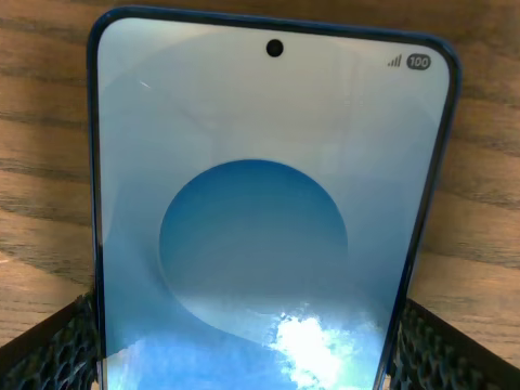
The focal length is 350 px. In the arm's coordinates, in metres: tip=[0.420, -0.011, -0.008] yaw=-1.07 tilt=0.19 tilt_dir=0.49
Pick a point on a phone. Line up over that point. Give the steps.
Phone: at (271, 120)
Going straight down, the gripper lands at: (243, 319)
Gap right in the image ≈ 0.005 m
Gap up in the image ≈ 0.053 m
Image right, in the arm's axes = (cos(yaw), sin(yaw)) = (cos(-1.07), sin(-1.07)) = (0.480, -0.877)
Image up, in the arm's axes = (-sin(yaw), cos(yaw)) = (0.877, 0.480)
Move = gap right * image right + gap up * image up = 0.005 * (0.480, -0.877) + 0.053 * (0.877, 0.480) = (0.049, 0.021) m
New position = tip + move = (0.420, -0.011) + (0.049, 0.021) = (0.469, 0.010) m
Distance to move = sqrt(0.049^2 + 0.021^2) = 0.053 m
Lined up to begin with (within 0.02 m)? 0.053 >= 0.02, so no
